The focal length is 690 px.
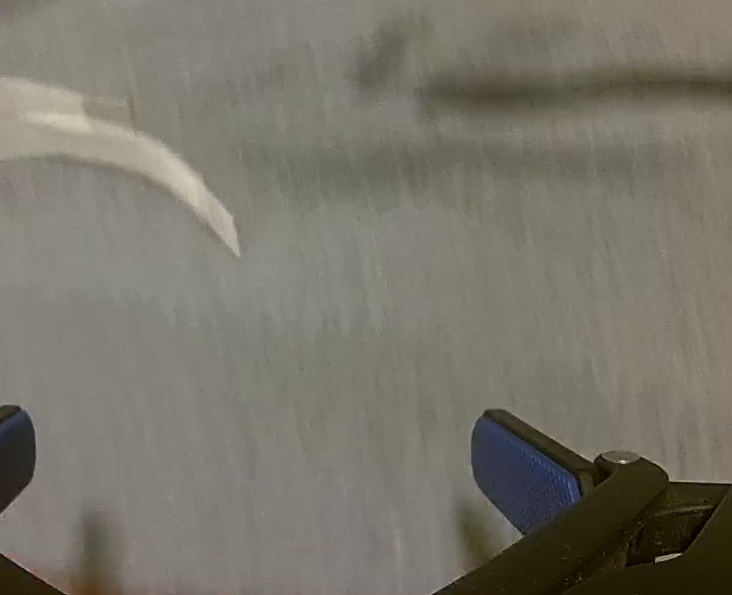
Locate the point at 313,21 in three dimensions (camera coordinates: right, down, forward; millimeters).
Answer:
(-24, -139, 334)

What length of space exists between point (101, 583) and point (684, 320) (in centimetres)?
20.5

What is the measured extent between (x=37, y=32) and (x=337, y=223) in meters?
0.238

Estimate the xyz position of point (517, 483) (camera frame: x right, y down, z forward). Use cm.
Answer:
(2.8, 3.3, 12.1)

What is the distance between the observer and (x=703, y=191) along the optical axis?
0.273 m

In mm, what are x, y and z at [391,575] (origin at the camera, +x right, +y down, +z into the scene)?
(9, 74, 178)

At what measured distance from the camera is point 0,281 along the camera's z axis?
0.780 ft

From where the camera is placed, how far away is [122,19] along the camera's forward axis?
0.359 meters

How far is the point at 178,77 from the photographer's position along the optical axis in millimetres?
318

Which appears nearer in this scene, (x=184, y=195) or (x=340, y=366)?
(x=340, y=366)

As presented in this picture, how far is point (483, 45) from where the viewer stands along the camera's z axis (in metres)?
0.329

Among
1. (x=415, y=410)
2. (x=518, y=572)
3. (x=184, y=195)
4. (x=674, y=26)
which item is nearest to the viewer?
(x=518, y=572)

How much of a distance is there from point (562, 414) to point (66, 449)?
0.495 ft

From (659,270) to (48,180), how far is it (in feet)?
0.821

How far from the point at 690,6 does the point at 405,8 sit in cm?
17.2

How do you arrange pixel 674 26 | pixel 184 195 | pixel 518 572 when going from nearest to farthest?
pixel 518 572 → pixel 184 195 → pixel 674 26

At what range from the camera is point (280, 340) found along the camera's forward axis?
22.5 centimetres

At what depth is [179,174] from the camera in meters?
0.274

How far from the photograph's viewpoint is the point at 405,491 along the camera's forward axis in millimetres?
192

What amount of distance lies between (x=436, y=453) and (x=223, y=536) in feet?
0.212

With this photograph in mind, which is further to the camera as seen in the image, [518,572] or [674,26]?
[674,26]

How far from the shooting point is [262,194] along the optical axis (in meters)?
0.272

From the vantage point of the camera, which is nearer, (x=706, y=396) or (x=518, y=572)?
(x=518, y=572)
